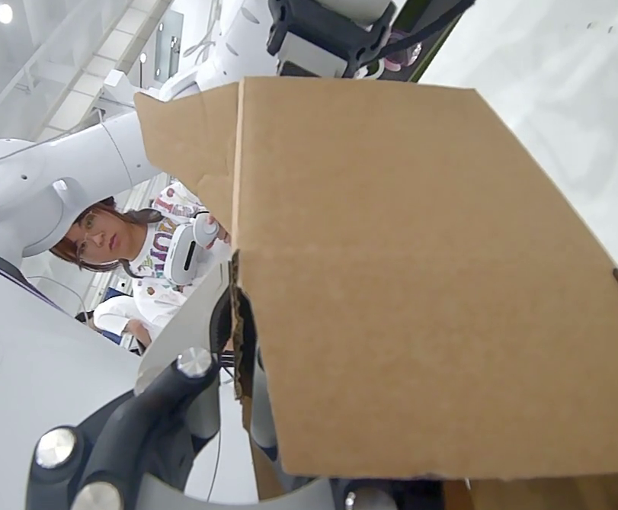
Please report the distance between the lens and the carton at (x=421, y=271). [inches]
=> 3.0 in
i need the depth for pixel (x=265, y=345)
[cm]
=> 6.1 cm
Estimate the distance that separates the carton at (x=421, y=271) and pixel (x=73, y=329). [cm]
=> 38.9 cm
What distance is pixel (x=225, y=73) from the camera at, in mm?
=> 370 mm
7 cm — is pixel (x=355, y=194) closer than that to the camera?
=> no
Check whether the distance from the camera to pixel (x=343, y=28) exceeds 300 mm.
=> no
